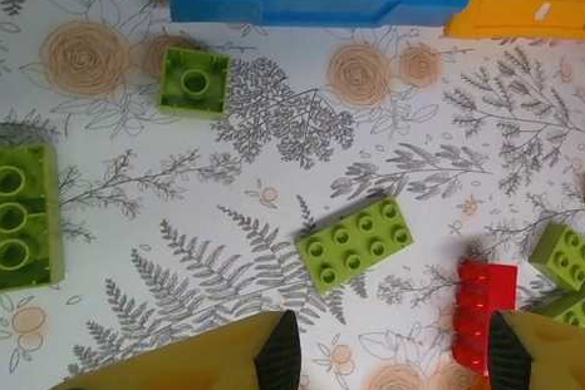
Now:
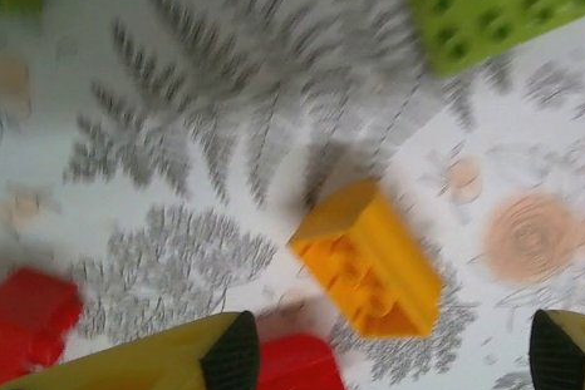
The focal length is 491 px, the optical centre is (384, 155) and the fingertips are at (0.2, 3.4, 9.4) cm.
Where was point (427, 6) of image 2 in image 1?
[309, 251]
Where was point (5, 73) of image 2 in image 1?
[28, 320]
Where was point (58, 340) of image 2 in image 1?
out of view
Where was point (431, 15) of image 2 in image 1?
[312, 256]
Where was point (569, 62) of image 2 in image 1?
[402, 273]
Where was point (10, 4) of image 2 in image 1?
[54, 280]
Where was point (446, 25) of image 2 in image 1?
[321, 261]
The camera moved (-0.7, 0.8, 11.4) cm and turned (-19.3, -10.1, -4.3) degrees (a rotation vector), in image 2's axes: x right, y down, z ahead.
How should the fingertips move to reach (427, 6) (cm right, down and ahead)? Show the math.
Same point in image 1: (309, 251)
Lens distortion: small
Corrected for the turn = (309, 251) rotated by (19.3, 10.1, 4.3) degrees = (396, 81)
Shift in y = 81 − 6 = 75 px
Pixels from centre = 81 − 155 = -74 px
Depth = (focal length × move down − pixels from centre × move ahead) / shift = (491 × 0.8 − (-74) × 11.4) / 75 = (392.8 − (-843.6)) / 75 = 1236.4 / 75 = 16.5 cm
Right of the camera = (x − centre x) × depth / focal length = (427 − 384) × 16.5 / 491 = 1.4 cm
Down from the camera = (y − centre y) × depth / focal length = (6 − 155) × 16.5 / 491 = -5.0 cm
Offset = (right, down, depth) − fingertips = (1.4, -5.0, 16.5) − (0.2, 3.4, 9.4) = (1.2, -8.4, 7.1) cm
Is that point where the fingertips would close? no
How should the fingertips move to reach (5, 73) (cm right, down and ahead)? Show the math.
Same point in image 1: (28, 320)
Lens distortion: small
Corrected for the turn = (28, 320) rotated by (19.3, 10.1, 4.3) degrees = (154, 121)
Shift in x = 154 − 5 = 149 px
Pixels from centre = 154 − 384 = -230 px
Depth = (focal length × move right − pixels from centre × move ahead) / shift = (491 × (-0.7) − (-230) × 11.4) / 149 = (-343.7 − (-2622)) / 149 = 2278.3 / 149 = 15.3 cm
Right of the camera ≈ -12.0 cm
Down from the camera ≈ -2.6 cm
Offset = (right, down, depth) − fingertips = (-12.0, -2.6, 15.3) − (0.2, 3.4, 9.4) = (-12.2, -6.0, 5.9) cm
Is that point where the fingertips would close? no
